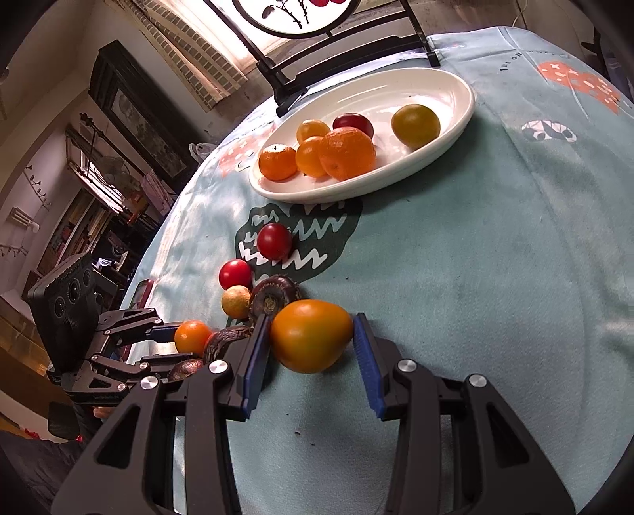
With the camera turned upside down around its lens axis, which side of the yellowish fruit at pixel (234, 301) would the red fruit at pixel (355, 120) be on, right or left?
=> left
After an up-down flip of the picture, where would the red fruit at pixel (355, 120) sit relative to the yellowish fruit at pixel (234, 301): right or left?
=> right
